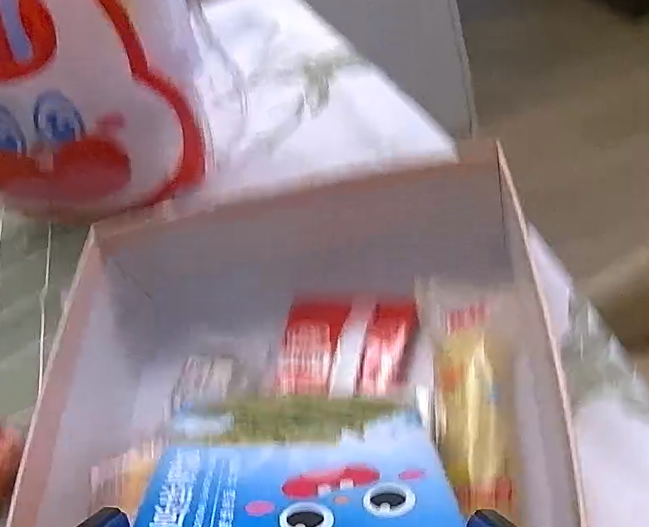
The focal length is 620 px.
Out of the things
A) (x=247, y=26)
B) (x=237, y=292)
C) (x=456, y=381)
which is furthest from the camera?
(x=247, y=26)

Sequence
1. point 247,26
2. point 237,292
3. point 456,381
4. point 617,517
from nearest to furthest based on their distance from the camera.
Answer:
point 617,517, point 456,381, point 237,292, point 247,26

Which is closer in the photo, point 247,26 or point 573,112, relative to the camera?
point 247,26

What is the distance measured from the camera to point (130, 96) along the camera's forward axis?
1.095 ft

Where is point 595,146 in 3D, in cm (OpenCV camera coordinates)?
(71.2, -33.0, 151.8)

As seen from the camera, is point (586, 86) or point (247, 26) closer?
point (247, 26)

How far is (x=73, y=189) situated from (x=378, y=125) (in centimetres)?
19.9

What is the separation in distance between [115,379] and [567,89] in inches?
68.37

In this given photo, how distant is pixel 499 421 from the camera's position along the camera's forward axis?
0.221 metres

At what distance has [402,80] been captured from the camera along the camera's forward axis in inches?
59.63

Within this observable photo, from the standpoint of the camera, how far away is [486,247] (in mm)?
282

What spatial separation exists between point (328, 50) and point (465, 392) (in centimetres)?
32.6

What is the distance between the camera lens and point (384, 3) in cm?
135.7

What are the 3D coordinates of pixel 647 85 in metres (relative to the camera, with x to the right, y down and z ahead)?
(0.967, -0.574, 1.644)

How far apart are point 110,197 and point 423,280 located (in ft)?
0.685

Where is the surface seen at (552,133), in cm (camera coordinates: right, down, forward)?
(61.4, -37.0, 158.8)

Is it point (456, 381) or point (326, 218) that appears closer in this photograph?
point (456, 381)

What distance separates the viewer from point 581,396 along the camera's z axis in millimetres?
230

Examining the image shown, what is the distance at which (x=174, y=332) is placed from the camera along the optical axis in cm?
32.0

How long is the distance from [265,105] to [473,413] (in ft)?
0.974

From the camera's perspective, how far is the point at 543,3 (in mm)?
2068

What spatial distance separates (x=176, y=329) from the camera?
32.0 centimetres

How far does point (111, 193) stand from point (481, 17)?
202.5 centimetres
